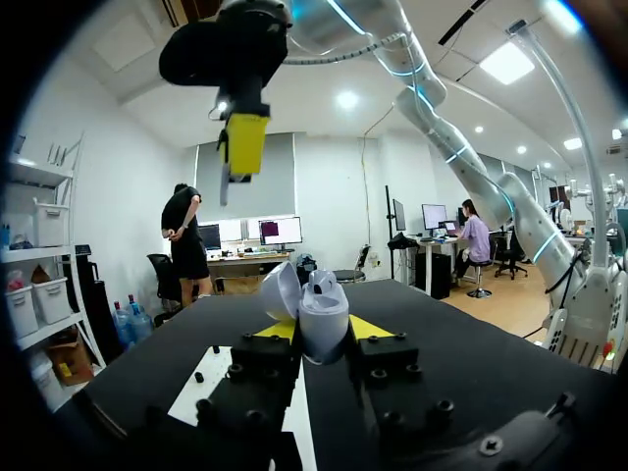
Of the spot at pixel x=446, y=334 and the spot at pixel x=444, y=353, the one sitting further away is the spot at pixel x=446, y=334.
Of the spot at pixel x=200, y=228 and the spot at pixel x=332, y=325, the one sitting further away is the spot at pixel x=200, y=228.
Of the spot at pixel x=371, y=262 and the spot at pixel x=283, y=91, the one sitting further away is the spot at pixel x=371, y=262.
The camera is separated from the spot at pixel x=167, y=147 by 2.17 metres.
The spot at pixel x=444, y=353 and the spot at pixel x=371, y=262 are 2.87 metres apart.
